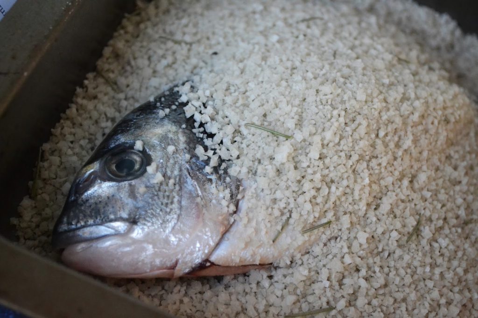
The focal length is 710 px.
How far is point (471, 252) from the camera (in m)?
0.28
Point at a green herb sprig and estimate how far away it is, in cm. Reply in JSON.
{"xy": [269, 131], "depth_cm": 26.3}
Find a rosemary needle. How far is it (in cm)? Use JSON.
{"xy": [310, 313], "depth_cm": 25.6}
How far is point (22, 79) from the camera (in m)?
0.25
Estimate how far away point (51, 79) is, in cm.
27.2
